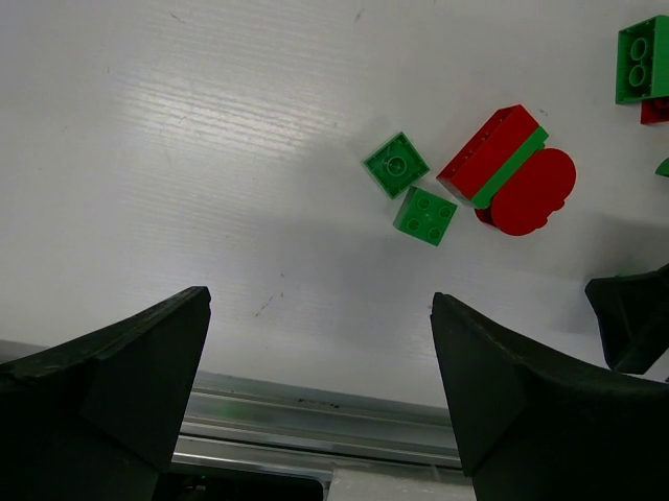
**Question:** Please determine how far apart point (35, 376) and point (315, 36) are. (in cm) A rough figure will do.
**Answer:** about 26 centimetres

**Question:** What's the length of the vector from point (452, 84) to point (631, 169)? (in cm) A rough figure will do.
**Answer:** about 15 centimetres

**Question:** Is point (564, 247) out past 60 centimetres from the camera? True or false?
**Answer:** false

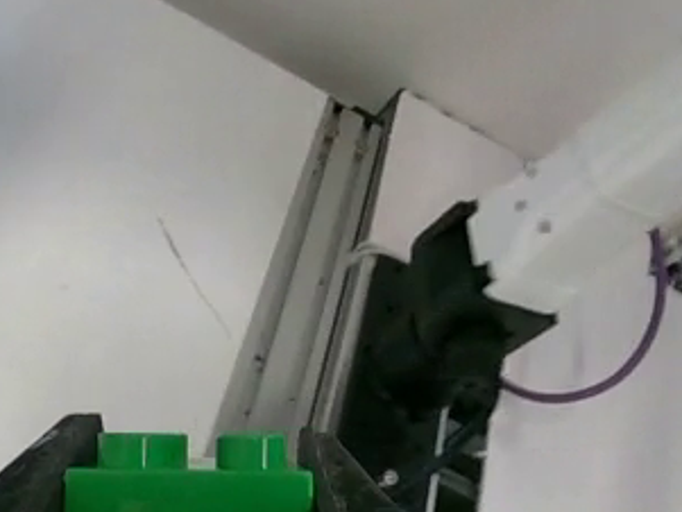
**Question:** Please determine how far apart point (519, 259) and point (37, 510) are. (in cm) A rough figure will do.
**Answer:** about 41 centimetres

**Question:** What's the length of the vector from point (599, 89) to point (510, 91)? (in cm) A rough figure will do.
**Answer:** about 7 centimetres

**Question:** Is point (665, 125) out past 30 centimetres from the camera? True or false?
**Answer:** true

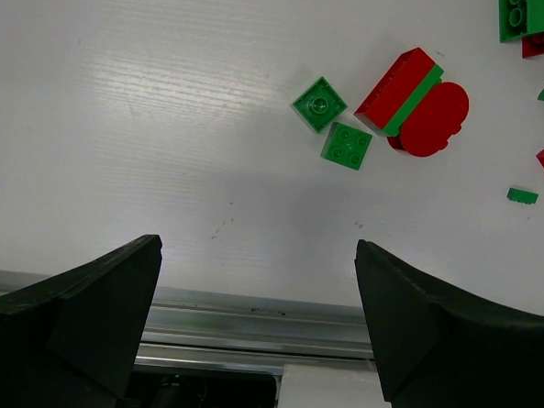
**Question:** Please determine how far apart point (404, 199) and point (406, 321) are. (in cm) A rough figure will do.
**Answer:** about 26 centimetres

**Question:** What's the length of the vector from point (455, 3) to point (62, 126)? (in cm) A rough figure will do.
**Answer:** about 34 centimetres

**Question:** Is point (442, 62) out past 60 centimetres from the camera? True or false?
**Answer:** false

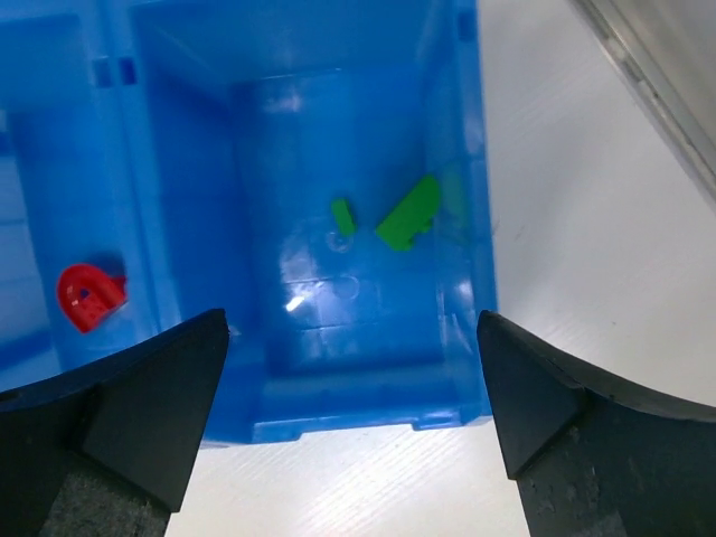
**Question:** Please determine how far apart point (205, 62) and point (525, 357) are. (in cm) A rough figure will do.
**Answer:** about 23 centimetres

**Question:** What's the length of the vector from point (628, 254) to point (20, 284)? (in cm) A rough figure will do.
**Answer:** about 41 centimetres

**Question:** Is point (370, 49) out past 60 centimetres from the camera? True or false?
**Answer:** false

